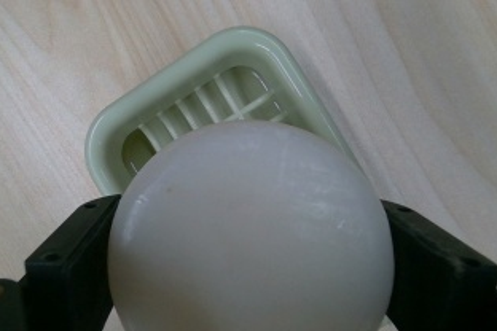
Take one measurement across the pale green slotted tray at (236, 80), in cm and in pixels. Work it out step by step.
Actual size ≈ 7.8 cm
Opposite edges: (94, 121), (313, 92)
Size in the image = √((313 - 94)² + (121 - 92)²) = 221 px
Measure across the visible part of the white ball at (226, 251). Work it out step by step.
Actual size ≈ 6.4 cm
Opposite edges: (109, 251), (391, 251)
Size in the image = 391 - 109 = 282 px
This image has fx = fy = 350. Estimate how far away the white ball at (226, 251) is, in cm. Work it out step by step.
Depth = focal length · actual size / size in the image = 350 · 6.4 / 282 = 7.9 cm
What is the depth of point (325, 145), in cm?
7.7
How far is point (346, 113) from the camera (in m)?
0.149
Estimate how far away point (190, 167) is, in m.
0.074
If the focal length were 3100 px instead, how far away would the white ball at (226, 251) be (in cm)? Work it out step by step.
Depth = focal length · actual size / size in the image = 3100 · 6.4 / 282 = 70.4 cm
